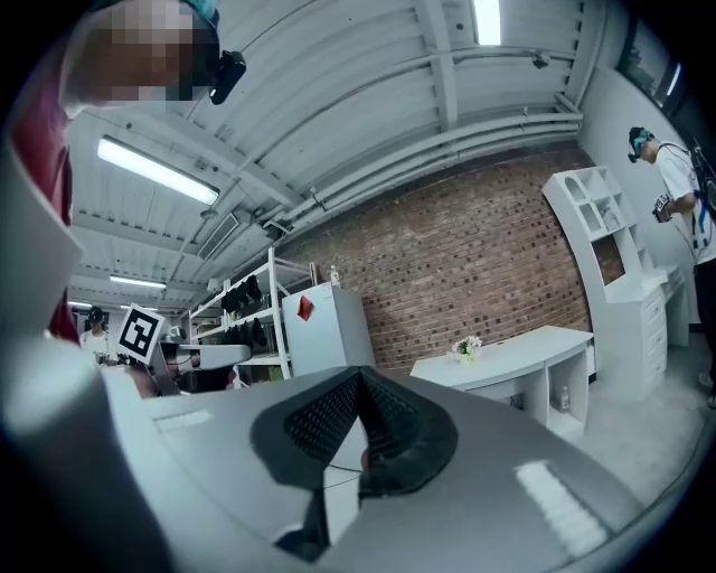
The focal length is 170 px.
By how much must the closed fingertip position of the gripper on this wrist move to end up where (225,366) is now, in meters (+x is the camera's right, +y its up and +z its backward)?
(-0.191, -0.068, -0.088)

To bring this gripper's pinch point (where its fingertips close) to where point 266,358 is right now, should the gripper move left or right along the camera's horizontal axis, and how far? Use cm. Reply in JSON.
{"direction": "left", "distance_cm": 79.7}

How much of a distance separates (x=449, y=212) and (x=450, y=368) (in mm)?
1340

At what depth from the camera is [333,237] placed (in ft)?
6.370

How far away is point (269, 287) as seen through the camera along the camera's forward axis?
1886 mm

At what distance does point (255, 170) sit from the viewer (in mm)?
1332

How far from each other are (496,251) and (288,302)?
1.799m

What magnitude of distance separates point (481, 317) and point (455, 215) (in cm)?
93.9

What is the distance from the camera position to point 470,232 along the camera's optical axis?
1.318 meters

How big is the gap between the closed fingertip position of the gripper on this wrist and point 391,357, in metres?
1.542

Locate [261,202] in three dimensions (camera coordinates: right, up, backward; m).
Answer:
(-1.274, 1.056, -1.863)

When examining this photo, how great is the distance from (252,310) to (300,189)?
6.138ft

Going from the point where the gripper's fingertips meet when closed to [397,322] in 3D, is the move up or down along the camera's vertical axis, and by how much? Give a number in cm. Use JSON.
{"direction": "down", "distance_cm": 30.4}

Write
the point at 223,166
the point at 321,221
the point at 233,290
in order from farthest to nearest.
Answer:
the point at 321,221
the point at 233,290
the point at 223,166

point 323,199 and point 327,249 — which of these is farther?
point 327,249

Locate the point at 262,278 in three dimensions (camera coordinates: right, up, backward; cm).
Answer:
(-100.0, 6.1, -157.9)

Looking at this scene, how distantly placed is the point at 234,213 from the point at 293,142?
1109 mm

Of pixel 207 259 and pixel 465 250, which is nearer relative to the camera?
pixel 465 250

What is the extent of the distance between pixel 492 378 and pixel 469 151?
1.908m

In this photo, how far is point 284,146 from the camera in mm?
1271

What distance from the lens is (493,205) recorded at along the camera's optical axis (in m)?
1.237

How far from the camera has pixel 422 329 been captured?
140.5 centimetres

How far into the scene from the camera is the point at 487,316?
1188 millimetres

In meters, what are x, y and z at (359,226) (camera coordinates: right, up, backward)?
(-0.008, 0.637, -1.813)

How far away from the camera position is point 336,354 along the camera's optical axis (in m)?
1.059

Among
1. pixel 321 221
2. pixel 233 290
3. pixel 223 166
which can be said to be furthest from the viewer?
pixel 321 221
